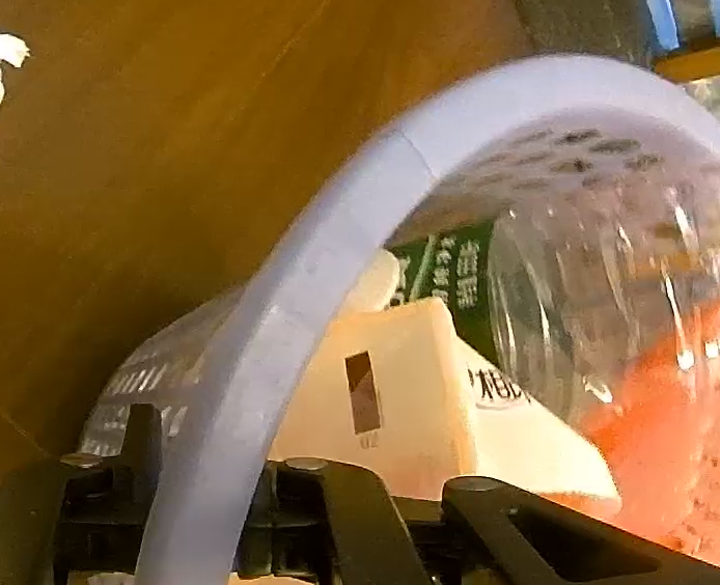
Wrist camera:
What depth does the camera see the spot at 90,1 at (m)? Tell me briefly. 0.284 meters or so.
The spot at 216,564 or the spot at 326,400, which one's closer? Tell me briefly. The spot at 216,564, I think.
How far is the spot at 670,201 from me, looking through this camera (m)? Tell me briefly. 0.189 meters from the camera.
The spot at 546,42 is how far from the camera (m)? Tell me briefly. 0.655 meters from the camera.
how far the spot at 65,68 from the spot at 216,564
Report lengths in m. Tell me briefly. Somewhere around 0.237 meters.
